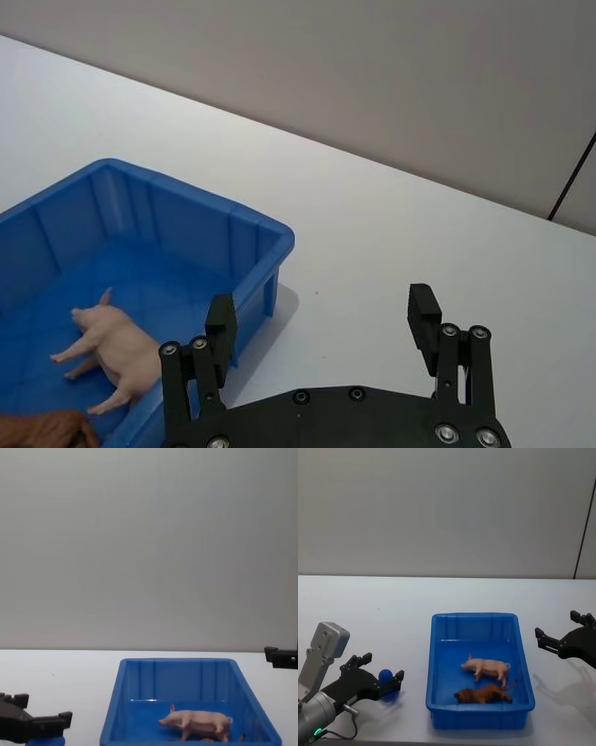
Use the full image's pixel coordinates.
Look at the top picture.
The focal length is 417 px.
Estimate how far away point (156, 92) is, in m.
0.590
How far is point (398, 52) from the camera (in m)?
0.462
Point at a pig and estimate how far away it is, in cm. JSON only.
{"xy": [112, 340], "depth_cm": 24.4}
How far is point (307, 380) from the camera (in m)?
0.274
